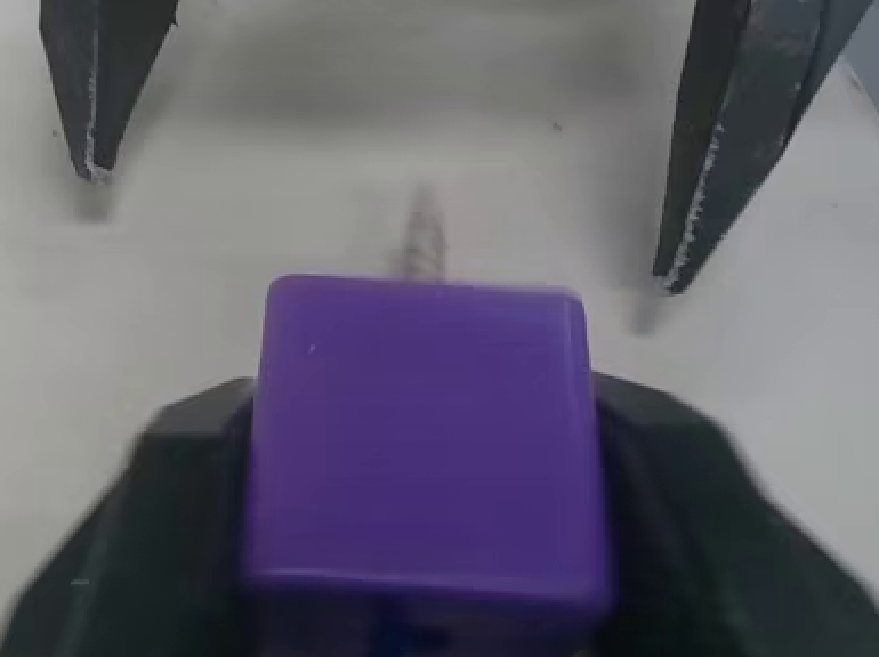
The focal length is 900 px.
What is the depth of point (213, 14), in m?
0.154
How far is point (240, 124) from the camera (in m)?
0.138
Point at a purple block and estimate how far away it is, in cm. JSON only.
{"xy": [425, 448], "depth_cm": 7.5}
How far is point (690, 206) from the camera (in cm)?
10.5
